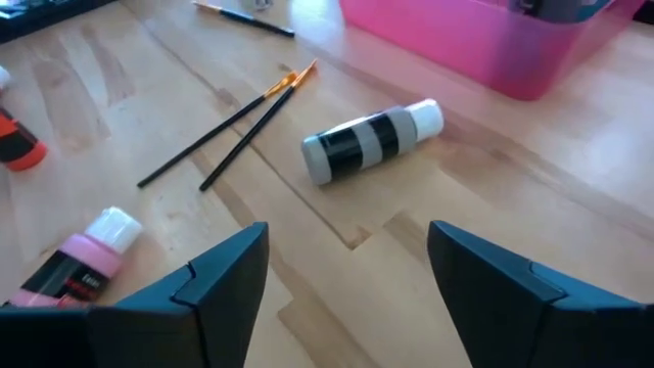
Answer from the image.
How wide do my fingers need to spread to hold the white cap @ (114, 229), in m? Tell me briefly. -> My estimate is 0.025 meters.
how far away is the purple bottle @ (68, 281) from the white cap @ (114, 229)
In m, please. Tell me briefly. -> roughly 0.036 meters
